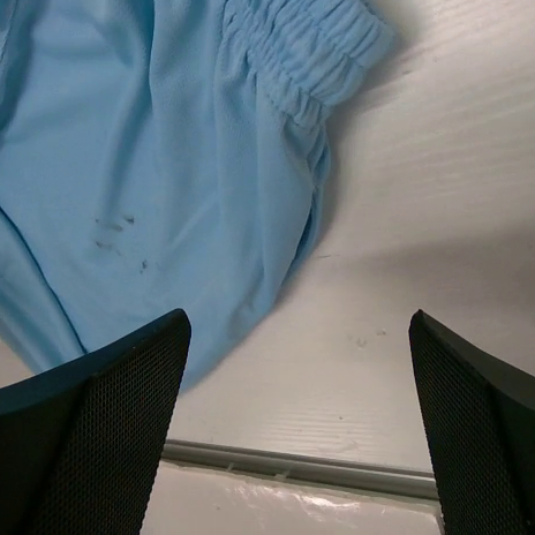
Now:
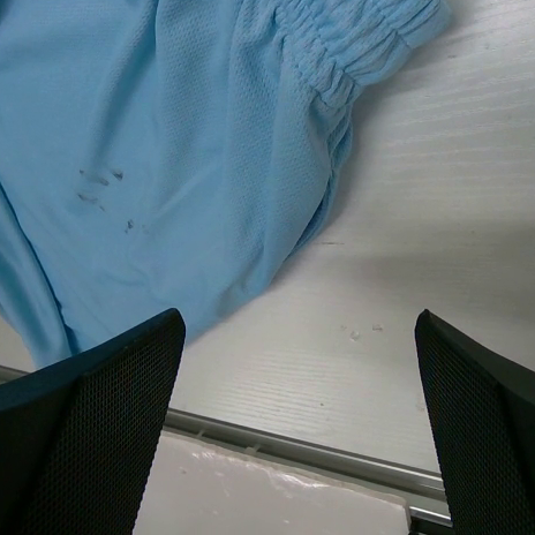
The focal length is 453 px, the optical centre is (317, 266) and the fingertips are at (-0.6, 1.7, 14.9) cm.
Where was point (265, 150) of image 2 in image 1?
[253, 176]
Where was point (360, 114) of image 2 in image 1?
[335, 133]
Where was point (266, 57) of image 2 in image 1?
[244, 93]
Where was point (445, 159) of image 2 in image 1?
[421, 164]
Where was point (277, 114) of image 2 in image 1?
[258, 141]
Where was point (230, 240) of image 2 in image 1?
[233, 265]
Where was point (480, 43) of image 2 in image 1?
[430, 57]
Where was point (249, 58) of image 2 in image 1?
[230, 96]
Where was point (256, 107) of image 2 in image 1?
[241, 138]
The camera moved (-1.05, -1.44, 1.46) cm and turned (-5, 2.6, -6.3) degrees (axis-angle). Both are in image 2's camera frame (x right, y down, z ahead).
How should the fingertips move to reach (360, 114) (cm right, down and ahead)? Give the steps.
Same point in image 1: (335, 133)
Lens distortion: small
Without the rotation = (335, 133) rotated by (5, -2.6, 6.3) degrees = (332, 91)
Parallax in x = 332 - 360 = -28 px
Pixels from centre = 332 - 317 = 15 px
Depth = (focal length * move right - pixels from centre * move ahead) / parallax = (453 * (-1.05) - 15 * 1.46) / (-28) = (-475.65 - 21.9) / (-28) = -497.55 / (-28) = 17.8 cm
Right of the camera = (x - centre x) * depth / focal length = (360 - 317) * 17.8 / 453 = 1.7 cm
Down from the camera = (y - centre y) * depth / focal length = (114 - 266) * 17.8 / 453 = -6.0 cm
From the fingertips = (right, down, depth) - fingertips = (1.7, -6.0, 17.8) - (-0.6, 1.7, 14.9) = (2.3, -7.7, 2.9) cm
If I closed now, would that point be between the fingertips? no
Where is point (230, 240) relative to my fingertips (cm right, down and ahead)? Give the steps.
Same point in image 1: (233, 265)
Lens distortion: small
Without the rotation = (233, 265) rotated by (5, -2.6, 6.3) degrees = (214, 215)
Parallax in y = 215 - 240 = -25 px
Pixels from centre = 215 - 266 = -51 px
Depth = (focal length * move down - pixels from centre * move ahead) / parallax = (453 * (-1.44) - (-51) * 1.46) / (-25) = (-652.32 - (-74.46)) / (-25) = -577.86 / (-25) = 23.1 cm
Right of the camera = (x - centre x) * depth / focal length = (230 - 317) * 23.1 / 453 = -4.4 cm
Down from the camera = (y - centre y) * depth / focal length = (240 - 266) * 23.1 / 453 = -1.3 cm
From the fingertips = (right, down, depth) - fingertips = (-4.4, -1.3, 23.1) - (-0.6, 1.7, 14.9) = (-3.8, -3.0, 8.2) cm
If I closed now, would that point be between the fingertips? no
